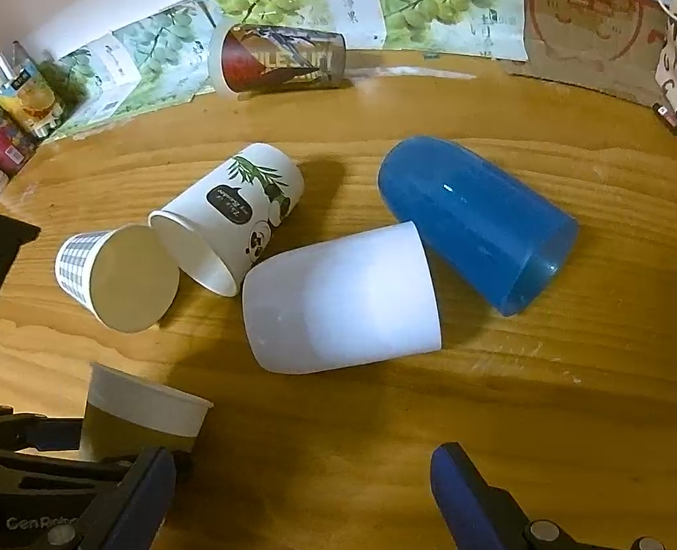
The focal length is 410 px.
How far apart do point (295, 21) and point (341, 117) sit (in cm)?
19.1

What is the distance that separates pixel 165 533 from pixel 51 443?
83 millimetres

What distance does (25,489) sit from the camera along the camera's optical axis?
0.260 feet

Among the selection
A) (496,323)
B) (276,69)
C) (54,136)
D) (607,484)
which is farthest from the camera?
(54,136)

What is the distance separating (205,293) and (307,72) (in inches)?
8.55

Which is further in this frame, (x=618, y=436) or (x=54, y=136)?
(x=54, y=136)

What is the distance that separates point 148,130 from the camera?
1.343 ft

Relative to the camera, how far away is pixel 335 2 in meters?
0.381

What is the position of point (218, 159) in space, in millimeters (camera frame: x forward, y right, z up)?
(339, -103, 105)

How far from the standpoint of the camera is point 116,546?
0.061m

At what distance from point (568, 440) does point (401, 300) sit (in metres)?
0.113

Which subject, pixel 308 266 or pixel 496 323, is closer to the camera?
pixel 308 266

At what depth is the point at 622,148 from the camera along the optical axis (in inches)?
10.33

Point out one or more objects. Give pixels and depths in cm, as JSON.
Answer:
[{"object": "wooden table", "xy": [364, 469], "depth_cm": 18.2}, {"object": "dark printed cup", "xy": [278, 56], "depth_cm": 32.2}]

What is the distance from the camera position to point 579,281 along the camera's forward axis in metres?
0.212

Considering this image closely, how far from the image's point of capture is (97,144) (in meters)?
0.437

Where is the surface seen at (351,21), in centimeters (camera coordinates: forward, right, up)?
(40.0, 2.1, 29.3)

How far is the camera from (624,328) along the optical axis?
0.625ft
